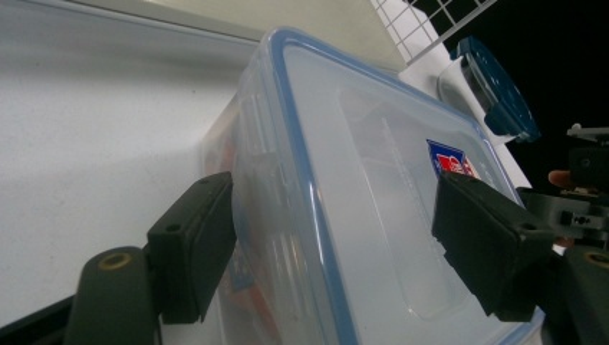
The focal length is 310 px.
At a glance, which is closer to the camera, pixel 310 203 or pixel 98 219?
pixel 310 203

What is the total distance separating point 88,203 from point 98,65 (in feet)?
0.207

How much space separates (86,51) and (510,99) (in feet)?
1.420

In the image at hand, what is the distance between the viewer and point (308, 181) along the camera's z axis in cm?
7.5

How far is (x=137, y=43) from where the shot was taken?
15.1 cm

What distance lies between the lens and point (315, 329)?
0.068 m

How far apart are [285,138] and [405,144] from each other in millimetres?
89

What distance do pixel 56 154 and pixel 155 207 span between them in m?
0.038

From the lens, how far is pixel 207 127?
157 millimetres

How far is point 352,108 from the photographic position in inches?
5.11

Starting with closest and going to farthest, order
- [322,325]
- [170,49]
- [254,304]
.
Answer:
[322,325]
[254,304]
[170,49]

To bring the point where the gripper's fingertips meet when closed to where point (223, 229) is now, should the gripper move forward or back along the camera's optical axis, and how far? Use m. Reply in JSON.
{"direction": "back", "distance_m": 0.028}

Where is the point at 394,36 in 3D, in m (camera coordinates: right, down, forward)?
(0.117, -0.179, 0.408)

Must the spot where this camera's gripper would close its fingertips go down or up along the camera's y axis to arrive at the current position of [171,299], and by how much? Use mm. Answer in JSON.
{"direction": "down", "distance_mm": 20}

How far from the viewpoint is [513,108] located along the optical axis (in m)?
0.374

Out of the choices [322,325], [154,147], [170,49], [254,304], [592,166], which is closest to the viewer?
[322,325]

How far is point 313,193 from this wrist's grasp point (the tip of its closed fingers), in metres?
0.039

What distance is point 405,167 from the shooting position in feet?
0.462

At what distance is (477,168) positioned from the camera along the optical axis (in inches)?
7.35

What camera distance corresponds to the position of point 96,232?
0.109 metres

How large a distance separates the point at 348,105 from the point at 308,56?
26 mm

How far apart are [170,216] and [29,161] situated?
73 millimetres

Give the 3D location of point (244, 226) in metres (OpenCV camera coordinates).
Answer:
(-0.018, 0.016, 0.093)

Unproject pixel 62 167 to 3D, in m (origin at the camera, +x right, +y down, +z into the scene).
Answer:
(-0.087, -0.002, 0.110)

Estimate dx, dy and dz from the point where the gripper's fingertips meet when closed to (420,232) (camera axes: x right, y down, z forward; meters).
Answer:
(0.036, 0.016, 0.010)

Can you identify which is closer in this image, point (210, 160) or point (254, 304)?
point (254, 304)

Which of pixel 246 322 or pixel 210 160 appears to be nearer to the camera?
pixel 246 322
